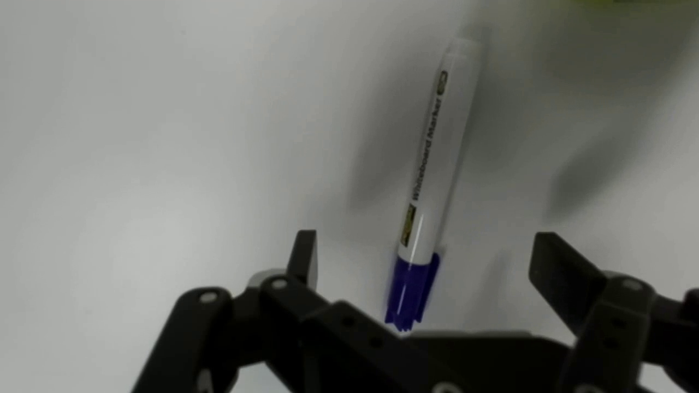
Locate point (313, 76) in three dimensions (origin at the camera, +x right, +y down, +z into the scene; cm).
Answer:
(-1.6, -5.1, 16.7)

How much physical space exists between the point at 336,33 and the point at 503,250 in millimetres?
125

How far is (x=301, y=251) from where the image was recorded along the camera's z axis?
0.451 ft

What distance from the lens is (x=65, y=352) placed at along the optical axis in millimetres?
225

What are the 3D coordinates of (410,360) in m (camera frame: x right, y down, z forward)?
(0.011, 0.031, 0.077)

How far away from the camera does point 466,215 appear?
18.7 cm

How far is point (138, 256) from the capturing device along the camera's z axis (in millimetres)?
201

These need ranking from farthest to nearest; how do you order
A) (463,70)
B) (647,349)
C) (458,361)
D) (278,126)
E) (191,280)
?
1. (191,280)
2. (278,126)
3. (463,70)
4. (647,349)
5. (458,361)

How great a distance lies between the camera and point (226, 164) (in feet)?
0.598

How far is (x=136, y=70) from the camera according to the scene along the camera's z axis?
16.9 cm

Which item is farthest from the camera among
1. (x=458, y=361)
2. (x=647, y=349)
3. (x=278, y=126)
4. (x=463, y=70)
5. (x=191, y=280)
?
(x=191, y=280)

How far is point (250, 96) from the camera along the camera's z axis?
0.561 feet

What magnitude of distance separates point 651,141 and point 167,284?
23.6cm

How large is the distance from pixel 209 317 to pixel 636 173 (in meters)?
0.184

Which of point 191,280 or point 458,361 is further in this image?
point 191,280

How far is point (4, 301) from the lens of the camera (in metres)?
0.214

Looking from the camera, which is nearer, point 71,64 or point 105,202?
point 71,64

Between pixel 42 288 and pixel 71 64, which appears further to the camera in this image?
pixel 42 288

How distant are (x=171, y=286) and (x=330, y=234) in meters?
0.088

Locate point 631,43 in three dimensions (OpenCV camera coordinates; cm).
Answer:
(11.1, -6.2, 15.9)

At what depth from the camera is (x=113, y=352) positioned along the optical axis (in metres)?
0.224

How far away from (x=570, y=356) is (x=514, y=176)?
0.114m

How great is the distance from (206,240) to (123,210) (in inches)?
1.63
